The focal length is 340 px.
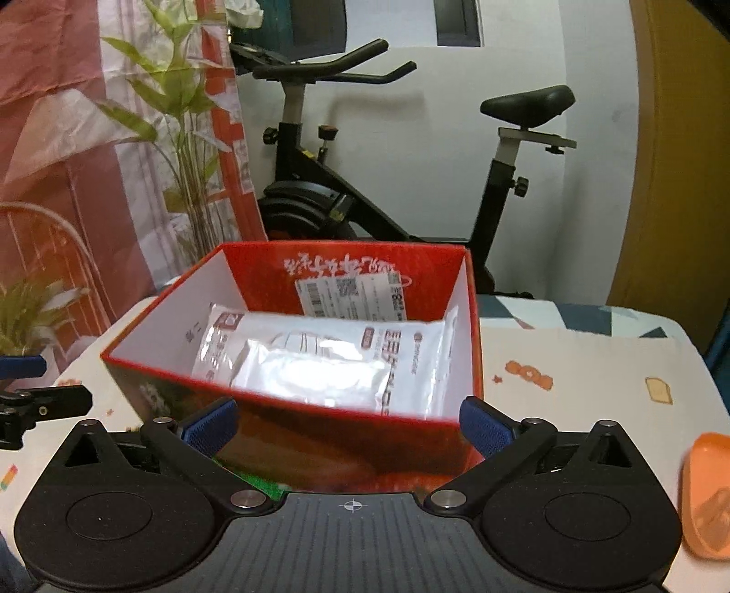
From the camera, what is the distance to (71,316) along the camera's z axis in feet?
1.41

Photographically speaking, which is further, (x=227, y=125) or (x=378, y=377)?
(x=227, y=125)

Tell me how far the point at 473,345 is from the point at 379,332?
0.12 m

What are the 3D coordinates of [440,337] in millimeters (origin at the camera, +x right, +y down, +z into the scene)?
(89, 18, 325)

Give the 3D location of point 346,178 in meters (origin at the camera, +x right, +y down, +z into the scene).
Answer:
(-0.009, -0.500, 1.143)

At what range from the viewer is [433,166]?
3.369 feet

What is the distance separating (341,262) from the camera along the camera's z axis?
0.38m

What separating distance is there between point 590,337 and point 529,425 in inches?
16.15

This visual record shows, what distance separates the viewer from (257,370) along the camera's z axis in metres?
0.31

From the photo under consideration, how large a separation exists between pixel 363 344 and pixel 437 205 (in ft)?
3.03

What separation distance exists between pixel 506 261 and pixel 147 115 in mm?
1175

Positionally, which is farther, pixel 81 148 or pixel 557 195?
pixel 557 195

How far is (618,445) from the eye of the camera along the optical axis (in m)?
0.06

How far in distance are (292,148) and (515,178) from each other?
713 mm

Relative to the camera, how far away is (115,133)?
1.422 feet

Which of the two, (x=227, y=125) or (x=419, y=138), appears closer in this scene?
(x=227, y=125)

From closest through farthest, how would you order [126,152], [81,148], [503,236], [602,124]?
[81,148] < [126,152] < [602,124] < [503,236]

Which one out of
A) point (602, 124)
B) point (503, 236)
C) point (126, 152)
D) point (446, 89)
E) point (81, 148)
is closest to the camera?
point (81, 148)

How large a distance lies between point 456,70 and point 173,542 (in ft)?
3.88

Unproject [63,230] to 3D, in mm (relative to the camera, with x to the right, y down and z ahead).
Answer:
(-455, -142, 387)

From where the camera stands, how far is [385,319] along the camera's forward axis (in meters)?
0.41

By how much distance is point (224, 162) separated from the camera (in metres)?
0.73

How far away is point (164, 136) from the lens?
1.784 feet
